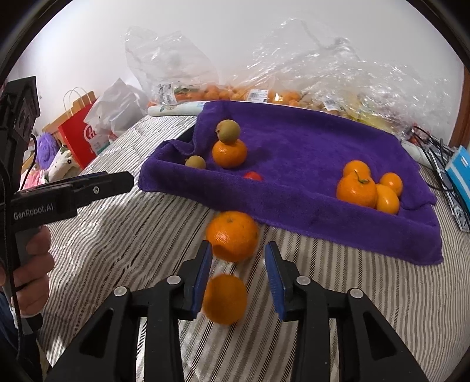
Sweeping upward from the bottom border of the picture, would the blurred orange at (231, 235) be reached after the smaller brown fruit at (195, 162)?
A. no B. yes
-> A. no
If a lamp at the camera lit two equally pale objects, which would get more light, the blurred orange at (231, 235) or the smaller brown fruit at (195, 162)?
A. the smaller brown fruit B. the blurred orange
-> B. the blurred orange
